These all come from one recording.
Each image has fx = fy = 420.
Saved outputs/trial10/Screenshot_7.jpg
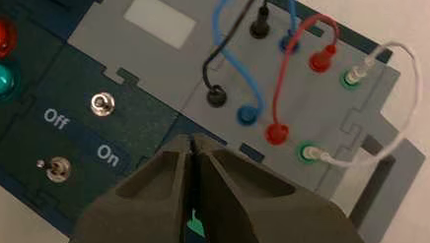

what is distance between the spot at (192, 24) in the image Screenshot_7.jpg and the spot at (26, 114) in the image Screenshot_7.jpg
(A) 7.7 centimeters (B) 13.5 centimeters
(B) 13.5 centimeters
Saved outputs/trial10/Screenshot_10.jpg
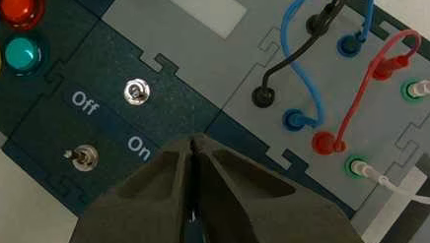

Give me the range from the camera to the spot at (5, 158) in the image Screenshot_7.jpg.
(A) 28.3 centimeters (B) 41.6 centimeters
(A) 28.3 centimeters
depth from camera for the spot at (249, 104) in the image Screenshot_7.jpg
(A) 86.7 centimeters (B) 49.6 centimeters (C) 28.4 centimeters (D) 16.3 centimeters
(C) 28.4 centimeters
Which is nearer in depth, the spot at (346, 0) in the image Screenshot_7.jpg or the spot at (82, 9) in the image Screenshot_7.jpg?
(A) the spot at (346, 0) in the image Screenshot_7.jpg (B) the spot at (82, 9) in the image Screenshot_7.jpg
(B) the spot at (82, 9) in the image Screenshot_7.jpg
